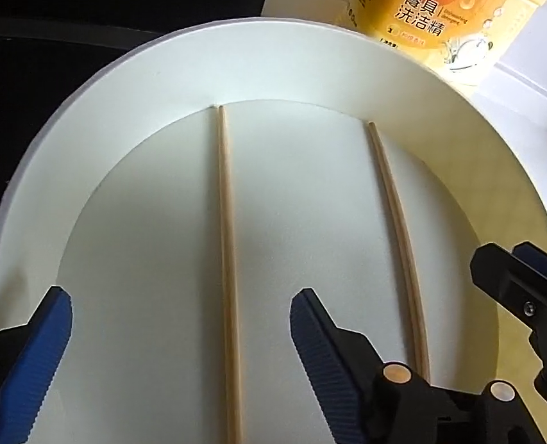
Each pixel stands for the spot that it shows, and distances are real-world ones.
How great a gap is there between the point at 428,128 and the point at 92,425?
252 millimetres

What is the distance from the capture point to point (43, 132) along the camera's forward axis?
12.3 centimetres

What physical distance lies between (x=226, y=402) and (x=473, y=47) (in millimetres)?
287

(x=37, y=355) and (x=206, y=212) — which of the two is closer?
(x=37, y=355)

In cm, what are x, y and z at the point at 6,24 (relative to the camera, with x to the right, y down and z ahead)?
(-20.4, -15.8, 22.7)

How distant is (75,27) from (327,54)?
0.187 m

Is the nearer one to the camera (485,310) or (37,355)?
(37,355)

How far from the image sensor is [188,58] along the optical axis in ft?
0.590

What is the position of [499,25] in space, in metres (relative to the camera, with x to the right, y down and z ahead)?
(0.179, -0.136, 0.233)

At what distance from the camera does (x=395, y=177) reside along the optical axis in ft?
0.808

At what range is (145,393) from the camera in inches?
5.92

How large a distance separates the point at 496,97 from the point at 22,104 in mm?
466

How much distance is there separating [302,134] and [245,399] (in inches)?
6.01

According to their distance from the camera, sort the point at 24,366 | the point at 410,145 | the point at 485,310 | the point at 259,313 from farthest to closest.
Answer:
the point at 410,145, the point at 485,310, the point at 259,313, the point at 24,366

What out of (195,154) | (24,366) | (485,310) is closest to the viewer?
(24,366)

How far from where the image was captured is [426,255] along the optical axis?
229 millimetres

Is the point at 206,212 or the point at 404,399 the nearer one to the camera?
the point at 404,399

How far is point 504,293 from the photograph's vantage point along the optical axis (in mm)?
138

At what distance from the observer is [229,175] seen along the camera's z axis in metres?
0.202

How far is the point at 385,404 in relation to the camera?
77mm

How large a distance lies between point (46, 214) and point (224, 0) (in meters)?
0.189

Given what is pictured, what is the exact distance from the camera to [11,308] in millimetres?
106

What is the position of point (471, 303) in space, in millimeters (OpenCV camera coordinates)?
(130, 53, 228)
